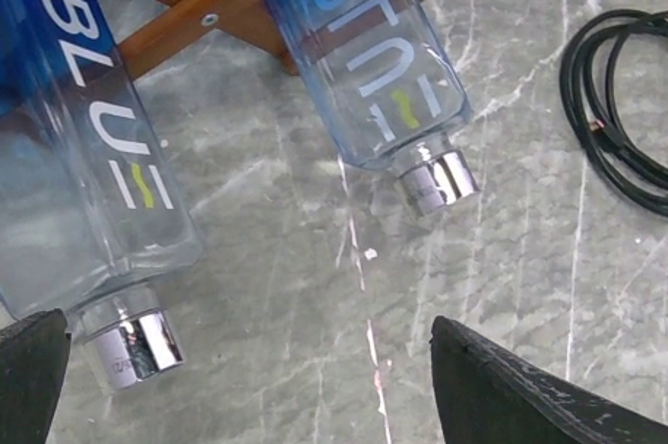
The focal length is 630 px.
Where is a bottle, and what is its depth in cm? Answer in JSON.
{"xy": [75, 211], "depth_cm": 20.9}
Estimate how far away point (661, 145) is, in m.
0.45
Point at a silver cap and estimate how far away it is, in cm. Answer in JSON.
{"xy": [440, 184], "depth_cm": 28.1}
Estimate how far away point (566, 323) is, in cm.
38.7
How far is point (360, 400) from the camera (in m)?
0.33
